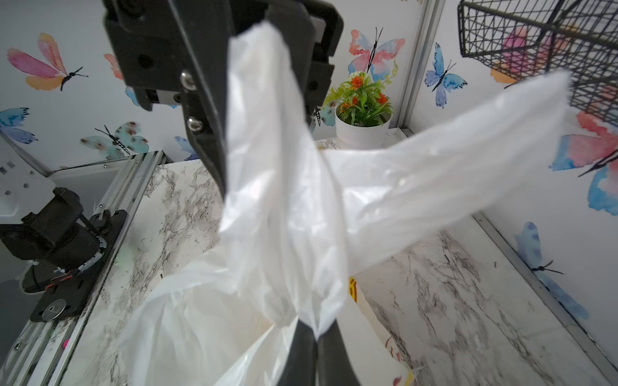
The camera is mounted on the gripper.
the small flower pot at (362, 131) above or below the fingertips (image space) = above
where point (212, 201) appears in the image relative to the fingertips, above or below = above
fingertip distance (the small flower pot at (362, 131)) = 40.8 cm
